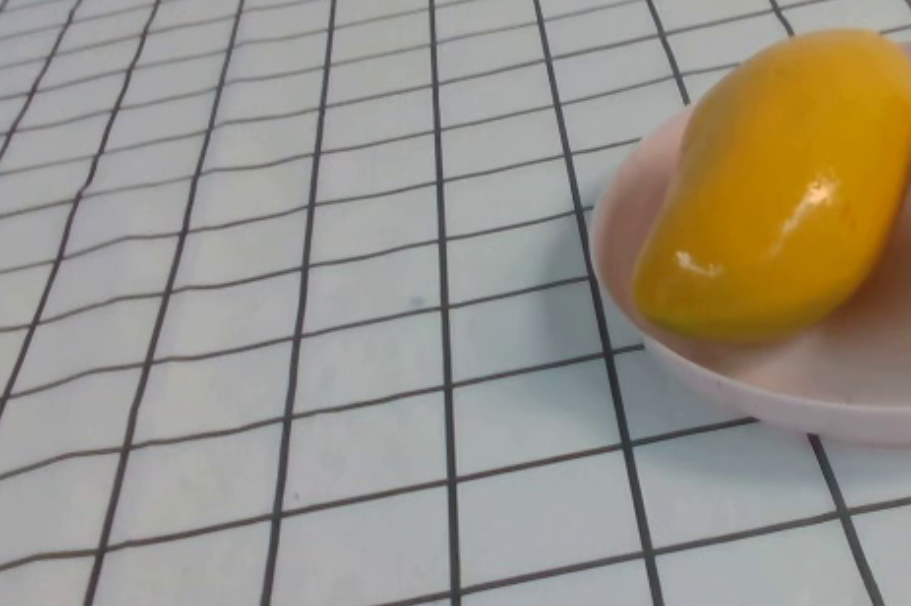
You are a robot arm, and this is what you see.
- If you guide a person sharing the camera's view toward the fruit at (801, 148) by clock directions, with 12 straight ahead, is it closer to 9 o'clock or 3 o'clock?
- 3 o'clock
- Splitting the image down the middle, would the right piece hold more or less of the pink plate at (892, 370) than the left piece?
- more
